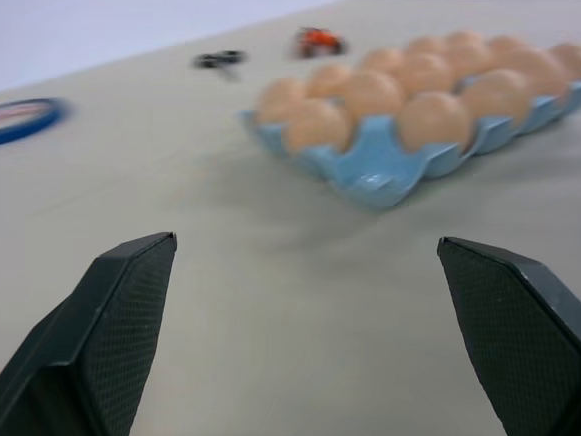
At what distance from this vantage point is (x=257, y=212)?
0.676 feet

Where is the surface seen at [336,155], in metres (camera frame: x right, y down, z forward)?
(0.025, -0.034, 0.216)

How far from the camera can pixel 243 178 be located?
0.776ft

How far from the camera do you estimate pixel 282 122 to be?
24.6cm

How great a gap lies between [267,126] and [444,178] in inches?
4.32

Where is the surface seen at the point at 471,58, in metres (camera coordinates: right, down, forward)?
(0.113, -0.100, 0.248)

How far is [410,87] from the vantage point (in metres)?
0.23

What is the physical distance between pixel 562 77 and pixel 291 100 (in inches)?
6.58

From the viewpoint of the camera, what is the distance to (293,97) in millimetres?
253

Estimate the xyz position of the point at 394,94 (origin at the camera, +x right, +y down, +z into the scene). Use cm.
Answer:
(5.8, -6.9, 22.2)

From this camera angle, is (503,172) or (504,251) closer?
(504,251)

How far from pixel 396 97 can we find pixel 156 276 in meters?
0.18

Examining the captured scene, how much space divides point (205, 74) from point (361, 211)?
0.33 metres

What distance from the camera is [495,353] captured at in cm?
7.8

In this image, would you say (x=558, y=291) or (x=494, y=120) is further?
(x=494, y=120)

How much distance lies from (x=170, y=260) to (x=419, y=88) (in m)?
0.19

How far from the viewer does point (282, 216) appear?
0.660 ft

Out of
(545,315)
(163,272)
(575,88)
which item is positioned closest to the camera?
(545,315)

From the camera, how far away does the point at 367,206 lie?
0.671ft

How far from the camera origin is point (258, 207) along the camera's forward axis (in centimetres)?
21.0

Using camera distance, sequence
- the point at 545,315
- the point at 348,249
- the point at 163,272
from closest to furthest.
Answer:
the point at 545,315 < the point at 163,272 < the point at 348,249

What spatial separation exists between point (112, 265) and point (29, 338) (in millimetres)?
18

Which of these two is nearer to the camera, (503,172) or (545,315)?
(545,315)
